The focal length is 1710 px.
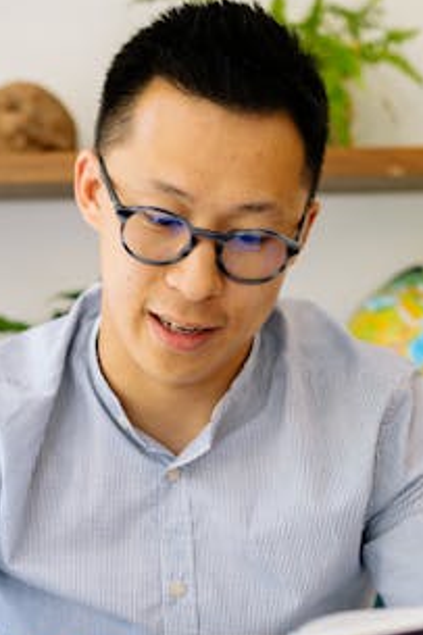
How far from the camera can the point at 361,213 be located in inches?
122

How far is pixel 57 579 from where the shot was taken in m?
1.57

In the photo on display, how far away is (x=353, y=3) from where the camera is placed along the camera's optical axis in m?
3.07

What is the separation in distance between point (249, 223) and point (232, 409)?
228 millimetres

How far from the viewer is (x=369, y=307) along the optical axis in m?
2.86

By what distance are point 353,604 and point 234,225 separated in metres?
0.44

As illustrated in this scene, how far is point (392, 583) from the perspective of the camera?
159cm

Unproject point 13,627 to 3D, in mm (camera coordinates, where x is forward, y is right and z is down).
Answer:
(1634, -189, 296)

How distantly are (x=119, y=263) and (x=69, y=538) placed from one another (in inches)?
10.6

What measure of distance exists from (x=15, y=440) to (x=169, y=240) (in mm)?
253

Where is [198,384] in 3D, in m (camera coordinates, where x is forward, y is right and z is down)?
(1.60, -0.01, 0.06)

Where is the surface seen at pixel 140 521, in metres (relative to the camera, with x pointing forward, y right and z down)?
(1.58, -0.07, 0.19)

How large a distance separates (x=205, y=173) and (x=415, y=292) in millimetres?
1450

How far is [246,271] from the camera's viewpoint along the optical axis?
145cm

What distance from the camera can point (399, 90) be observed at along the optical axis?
3082 mm

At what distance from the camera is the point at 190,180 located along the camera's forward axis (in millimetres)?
1425

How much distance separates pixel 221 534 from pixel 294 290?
152 centimetres

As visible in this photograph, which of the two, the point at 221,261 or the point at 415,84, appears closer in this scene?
the point at 221,261

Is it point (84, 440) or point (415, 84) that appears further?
point (415, 84)

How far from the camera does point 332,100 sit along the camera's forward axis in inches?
109

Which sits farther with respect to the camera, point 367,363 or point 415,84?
point 415,84
